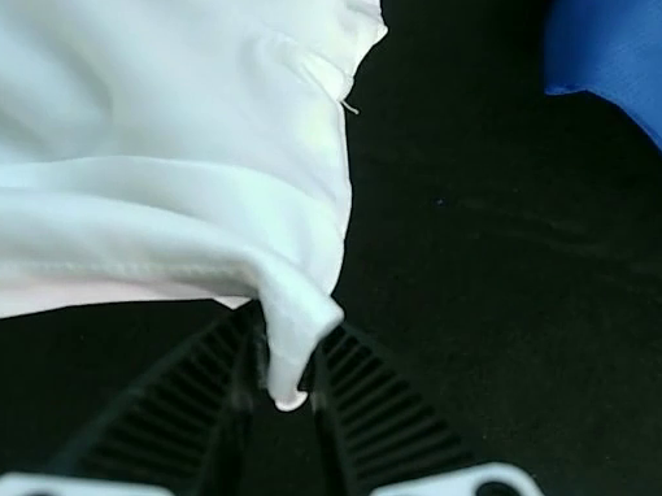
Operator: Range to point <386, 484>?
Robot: 8.3 cm
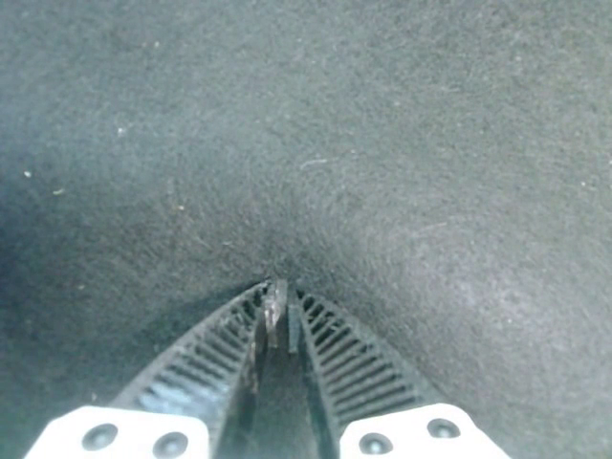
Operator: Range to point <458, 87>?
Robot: 12.2 cm
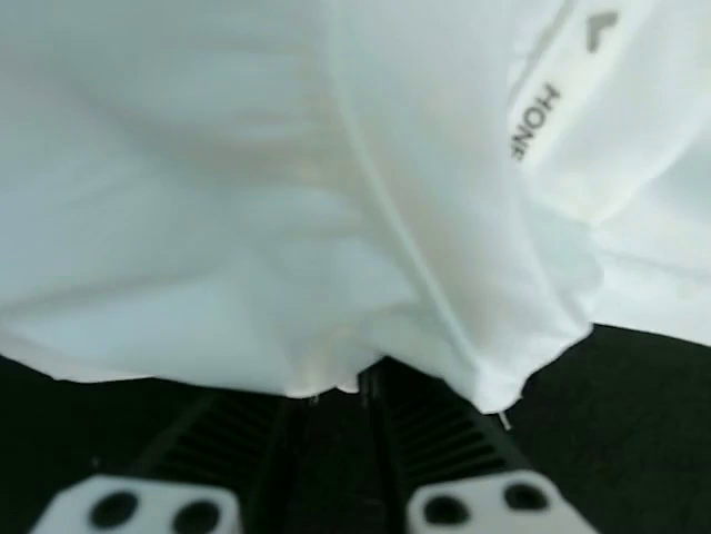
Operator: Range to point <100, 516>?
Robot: 8.0 cm
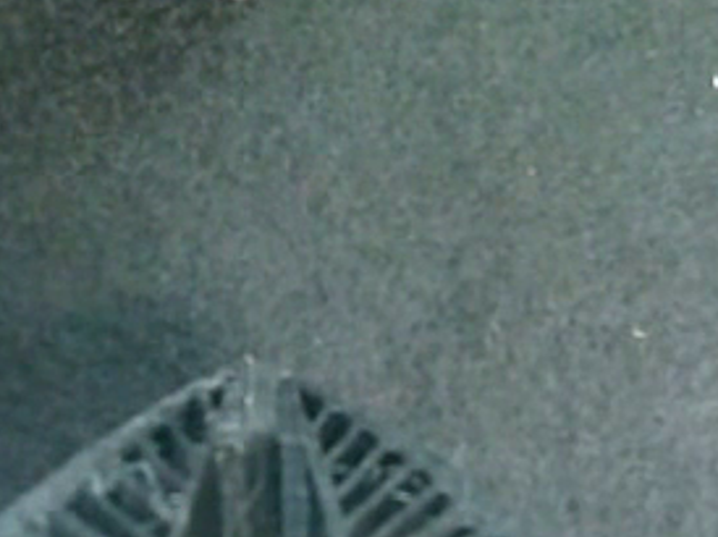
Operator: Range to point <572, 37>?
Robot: 14.2 cm
